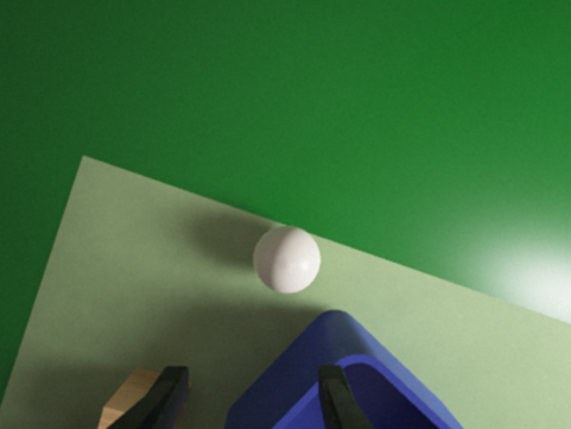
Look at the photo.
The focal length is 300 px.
Estimate the distance between the camera and the ball seen at 286,259. Give it in millimeters. Format: JSON
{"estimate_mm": 160}

Depth estimate for the spot at pixel 184,11, please. Give it in millimeters. Format: JSON
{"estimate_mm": 191}

Checking: how far is the spot at pixel 64,269 from my camera right now? Give it in millimeters. Format: JSON
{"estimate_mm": 196}

